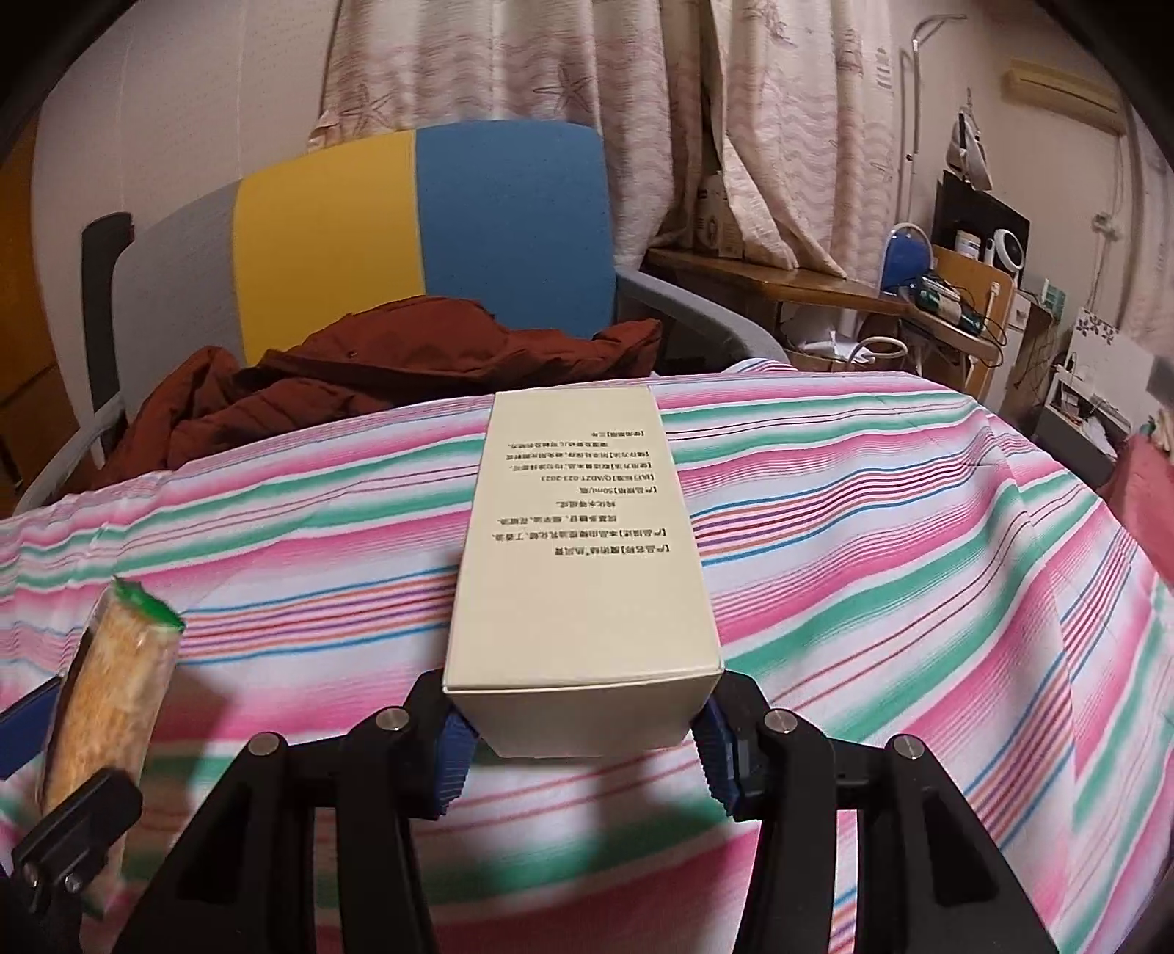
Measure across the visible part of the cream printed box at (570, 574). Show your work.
Physical size ≈ 5.0 cm
Edges: (457, 581), (701, 568)
Size in pixels = √((701 - 457)² + (581 - 568)²) = 244 px
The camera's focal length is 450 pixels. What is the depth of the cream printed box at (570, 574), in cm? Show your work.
Depth = focal length · physical size / size in pixels = 450 · 5.0 / 244 = 9.2 cm
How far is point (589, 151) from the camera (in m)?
0.69
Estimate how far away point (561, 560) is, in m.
0.09
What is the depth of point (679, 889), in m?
0.09
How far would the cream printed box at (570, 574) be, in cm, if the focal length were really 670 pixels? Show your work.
Depth = focal length · physical size / size in pixels = 670 · 5.0 / 244 = 13.7 cm
